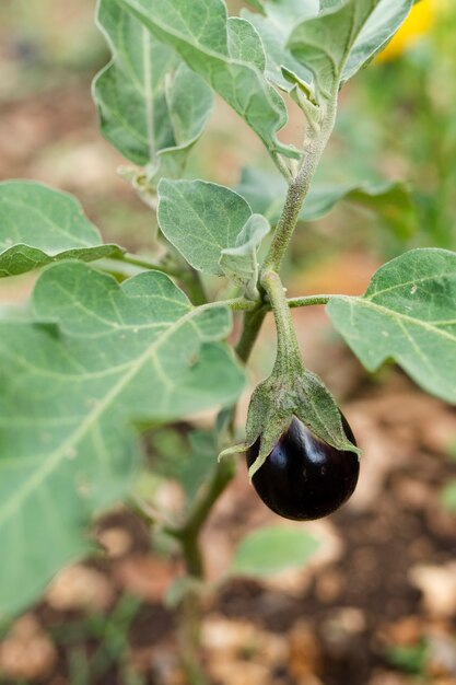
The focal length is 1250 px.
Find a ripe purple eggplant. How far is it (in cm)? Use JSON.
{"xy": [305, 474], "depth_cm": 54.5}
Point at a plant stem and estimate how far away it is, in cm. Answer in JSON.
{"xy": [299, 192], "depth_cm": 56.1}
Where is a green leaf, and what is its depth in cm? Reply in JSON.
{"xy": [329, 196], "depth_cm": 74.0}
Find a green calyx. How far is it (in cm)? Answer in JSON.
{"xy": [290, 392], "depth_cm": 55.0}
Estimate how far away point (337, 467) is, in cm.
55.0
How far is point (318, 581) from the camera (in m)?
1.11
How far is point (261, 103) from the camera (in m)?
0.53
